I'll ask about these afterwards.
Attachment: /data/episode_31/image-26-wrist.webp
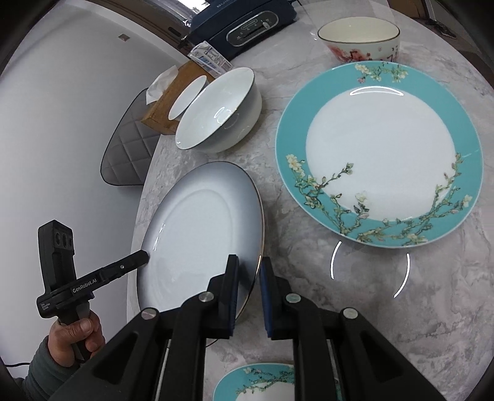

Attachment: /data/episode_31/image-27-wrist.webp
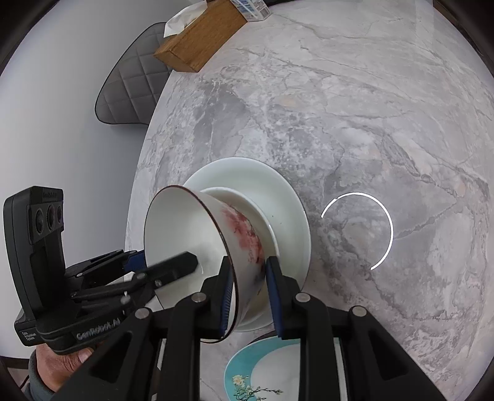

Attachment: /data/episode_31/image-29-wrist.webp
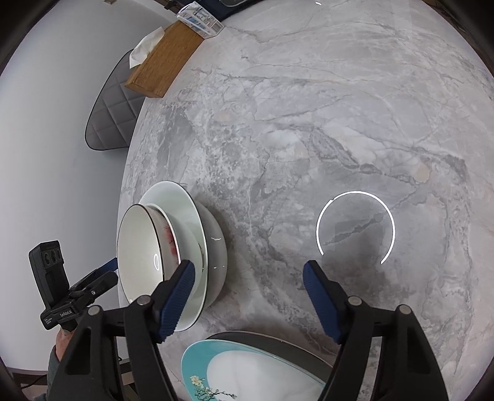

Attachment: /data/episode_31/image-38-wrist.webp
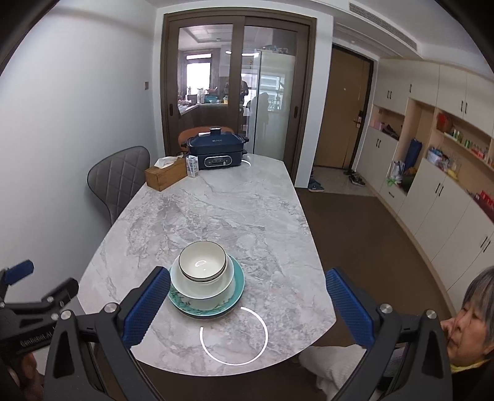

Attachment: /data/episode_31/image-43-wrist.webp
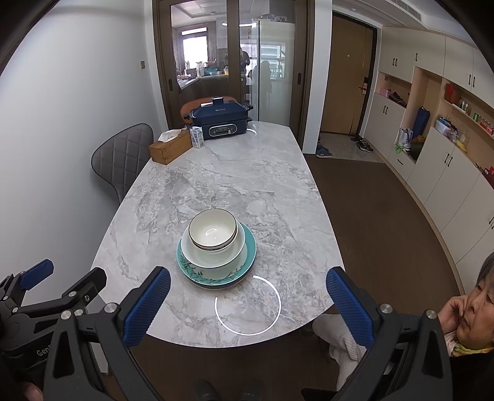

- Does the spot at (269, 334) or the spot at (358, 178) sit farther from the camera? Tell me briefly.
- The spot at (358, 178), by depth.
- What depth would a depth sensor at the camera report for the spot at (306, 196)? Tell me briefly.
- Close to 67.2 centimeters.
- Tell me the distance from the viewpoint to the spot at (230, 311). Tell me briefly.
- 40.4 centimeters, roughly.
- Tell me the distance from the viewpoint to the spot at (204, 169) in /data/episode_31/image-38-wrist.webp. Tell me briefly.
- The depth is 105.7 centimeters.
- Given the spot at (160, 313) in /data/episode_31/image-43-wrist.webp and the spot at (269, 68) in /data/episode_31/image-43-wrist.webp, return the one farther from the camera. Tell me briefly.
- The spot at (269, 68) in /data/episode_31/image-43-wrist.webp is deeper.
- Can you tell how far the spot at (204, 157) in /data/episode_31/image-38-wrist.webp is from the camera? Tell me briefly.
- Looks like 99.2 centimeters.
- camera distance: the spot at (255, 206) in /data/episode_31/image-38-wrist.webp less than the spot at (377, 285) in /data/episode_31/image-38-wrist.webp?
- Yep.
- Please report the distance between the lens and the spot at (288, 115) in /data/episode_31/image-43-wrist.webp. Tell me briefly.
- Estimated at 206.7 centimeters.
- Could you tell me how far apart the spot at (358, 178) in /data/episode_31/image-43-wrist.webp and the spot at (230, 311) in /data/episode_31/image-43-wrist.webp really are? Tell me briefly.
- That's roughly 222.6 centimeters.
